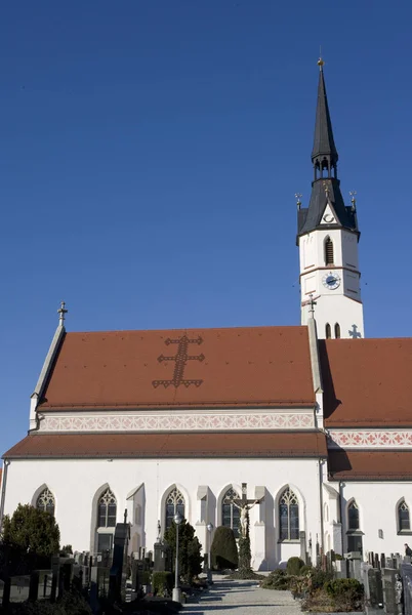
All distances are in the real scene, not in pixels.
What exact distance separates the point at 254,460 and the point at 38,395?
1260 cm

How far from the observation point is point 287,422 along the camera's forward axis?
38.1 meters

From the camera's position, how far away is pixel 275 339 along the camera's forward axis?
42.5 meters

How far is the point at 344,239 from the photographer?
52844 mm

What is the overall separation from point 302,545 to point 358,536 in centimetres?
276

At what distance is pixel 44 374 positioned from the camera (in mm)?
41781

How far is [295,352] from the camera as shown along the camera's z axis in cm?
4144

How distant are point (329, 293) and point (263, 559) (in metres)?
22.0

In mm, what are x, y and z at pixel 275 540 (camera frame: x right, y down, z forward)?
(3218, 10846, 34688)

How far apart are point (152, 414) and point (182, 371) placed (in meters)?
3.24

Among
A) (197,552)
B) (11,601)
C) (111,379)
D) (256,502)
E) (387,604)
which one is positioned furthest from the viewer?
(111,379)

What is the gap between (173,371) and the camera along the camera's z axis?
41344 mm

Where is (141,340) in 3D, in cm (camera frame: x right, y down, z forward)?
(-375, 195, 4369)

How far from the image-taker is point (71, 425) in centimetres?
3978

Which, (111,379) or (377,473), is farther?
(111,379)

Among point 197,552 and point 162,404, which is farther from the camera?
point 162,404

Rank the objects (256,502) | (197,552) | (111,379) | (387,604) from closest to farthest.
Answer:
(387,604)
(197,552)
(256,502)
(111,379)

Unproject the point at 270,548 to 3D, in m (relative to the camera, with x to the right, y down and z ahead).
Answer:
(2.96, 11.17, 34.50)

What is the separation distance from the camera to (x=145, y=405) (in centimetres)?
3938

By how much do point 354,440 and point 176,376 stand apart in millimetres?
10156

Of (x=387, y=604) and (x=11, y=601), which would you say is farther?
(x=387, y=604)

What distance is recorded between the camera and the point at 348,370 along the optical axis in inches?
1601

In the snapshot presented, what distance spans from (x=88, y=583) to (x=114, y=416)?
20.3 meters
